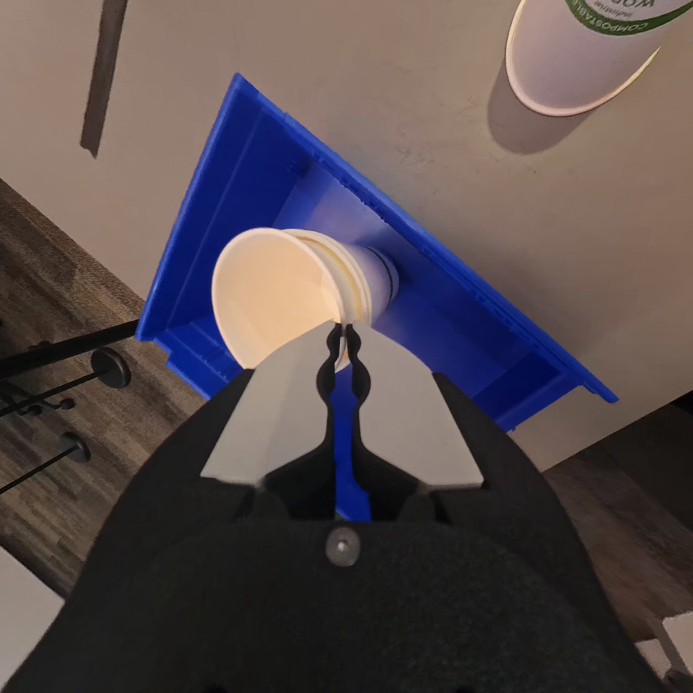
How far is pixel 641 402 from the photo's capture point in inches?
9.83

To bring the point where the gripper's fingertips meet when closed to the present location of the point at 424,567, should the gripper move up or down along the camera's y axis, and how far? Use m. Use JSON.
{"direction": "down", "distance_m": 0.045}

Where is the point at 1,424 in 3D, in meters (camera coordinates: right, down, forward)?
(-2.621, 0.595, 2.212)

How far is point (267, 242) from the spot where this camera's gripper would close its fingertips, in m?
0.059

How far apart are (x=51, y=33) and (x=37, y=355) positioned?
2.590ft

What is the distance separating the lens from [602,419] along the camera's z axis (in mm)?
263

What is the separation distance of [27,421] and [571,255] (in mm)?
3136

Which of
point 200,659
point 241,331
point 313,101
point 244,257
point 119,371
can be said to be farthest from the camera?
point 119,371

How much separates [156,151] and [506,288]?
0.366m

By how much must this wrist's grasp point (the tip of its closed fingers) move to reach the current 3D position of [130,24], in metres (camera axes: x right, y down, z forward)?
(-0.193, -0.280, 0.118)

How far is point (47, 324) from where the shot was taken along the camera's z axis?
1.622 m

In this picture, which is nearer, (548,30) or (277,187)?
(548,30)

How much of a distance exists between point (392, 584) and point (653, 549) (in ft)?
5.531

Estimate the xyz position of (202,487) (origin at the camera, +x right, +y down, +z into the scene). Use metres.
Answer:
(-0.030, 0.030, 0.061)

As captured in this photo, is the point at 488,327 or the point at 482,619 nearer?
the point at 482,619

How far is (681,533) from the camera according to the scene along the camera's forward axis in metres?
1.025

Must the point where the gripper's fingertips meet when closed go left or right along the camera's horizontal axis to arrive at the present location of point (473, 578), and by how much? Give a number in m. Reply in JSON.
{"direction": "right", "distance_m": 0.021}

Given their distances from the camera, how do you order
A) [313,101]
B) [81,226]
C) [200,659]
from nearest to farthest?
1. [200,659]
2. [313,101]
3. [81,226]

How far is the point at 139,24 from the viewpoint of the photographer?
25.9 cm

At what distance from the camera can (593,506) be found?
108.4cm

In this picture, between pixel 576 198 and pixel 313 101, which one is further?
pixel 313 101

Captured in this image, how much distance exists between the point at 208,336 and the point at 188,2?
11.09 inches

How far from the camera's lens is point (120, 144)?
0.305 m

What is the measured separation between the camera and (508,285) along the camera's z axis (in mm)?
248

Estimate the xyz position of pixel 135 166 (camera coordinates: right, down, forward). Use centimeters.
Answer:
(-22.5, -19.1, 30.9)

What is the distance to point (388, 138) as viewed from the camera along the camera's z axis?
0.776ft

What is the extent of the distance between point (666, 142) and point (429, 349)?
0.695ft
